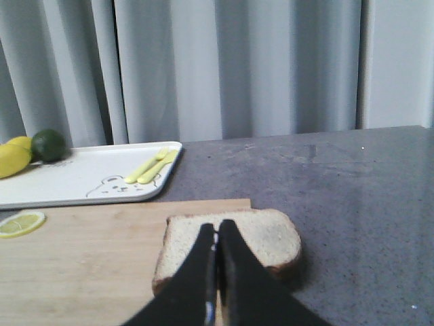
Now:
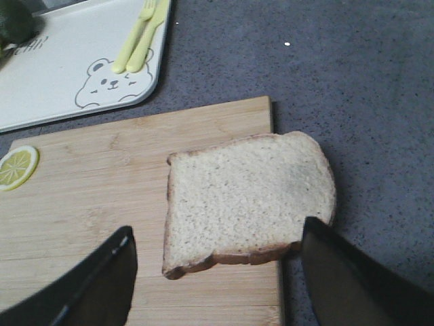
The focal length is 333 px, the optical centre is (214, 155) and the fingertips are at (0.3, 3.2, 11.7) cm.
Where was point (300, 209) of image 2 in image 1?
[273, 249]
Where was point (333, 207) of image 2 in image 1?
[299, 249]
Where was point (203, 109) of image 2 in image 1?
[198, 201]
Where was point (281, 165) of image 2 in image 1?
[259, 225]
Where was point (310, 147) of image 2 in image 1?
[281, 218]
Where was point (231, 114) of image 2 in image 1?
[220, 205]
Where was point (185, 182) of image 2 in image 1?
[181, 231]
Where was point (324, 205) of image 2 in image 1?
[292, 247]
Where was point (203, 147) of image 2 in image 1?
[198, 213]
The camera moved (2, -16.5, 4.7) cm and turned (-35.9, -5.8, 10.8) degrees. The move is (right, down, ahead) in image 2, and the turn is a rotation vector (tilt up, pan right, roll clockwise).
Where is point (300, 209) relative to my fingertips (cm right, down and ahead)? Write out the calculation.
Match in image 1: (273, 249)
Lens distortion: small
Without the rotation = (273, 249) rotated by (35.9, 5.8, -10.8) degrees = (309, 16)
Disparity in y = 16 - 209 = -193 px
Pixels from centre = 16 - 155 = -139 px
Depth = (focal length * move down - pixels from centre * move ahead) / disparity = (333 * (-16.5) - (-139) * 4.7) / (-193) = (-5494.5 - (-653.3)) / (-193) = -4841.2 / (-193) = 25.1 cm
Right of the camera = (x - centre x) * depth / focal length = (300 - 214) * 25.1 / 333 = 6.5 cm
Down from the camera = (y - centre y) * depth / focal length = (209 - 155) * 25.1 / 333 = 4.1 cm
Offset = (right, down, depth) - fingertips = (6.5, 4.1, 25.1) - (0.3, 3.2, 11.7) = (6.2, 0.9, 13.4) cm
Between the fingers? no
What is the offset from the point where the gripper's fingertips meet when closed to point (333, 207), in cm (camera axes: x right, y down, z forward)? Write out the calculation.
Match in image 1: (299, 249)
Lens distortion: small
Without the rotation = (299, 249) rotated by (35.9, 5.8, -10.8) degrees = (338, 10)
Disparity in y = 10 - 207 = -197 px
Pixels from centre = 10 - 155 = -145 px
Depth = (focal length * move down - pixels from centre * move ahead) / disparity = (333 * (-16.5) - (-145) * 4.7) / (-197) = (-5494.5 - (-681.5)) / (-197) = -4813 / (-197) = 24.4 cm
Right of the camera = (x - centre x) * depth / focal length = (333 - 214) * 24.4 / 333 = 8.7 cm
Down from the camera = (y - centre y) * depth / focal length = (207 - 155) * 24.4 / 333 = 3.8 cm
Offset = (right, down, depth) - fingertips = (8.7, 3.8, 24.4) - (0.3, 3.2, 11.7) = (8.4, 0.6, 12.7) cm
Between the fingers? no
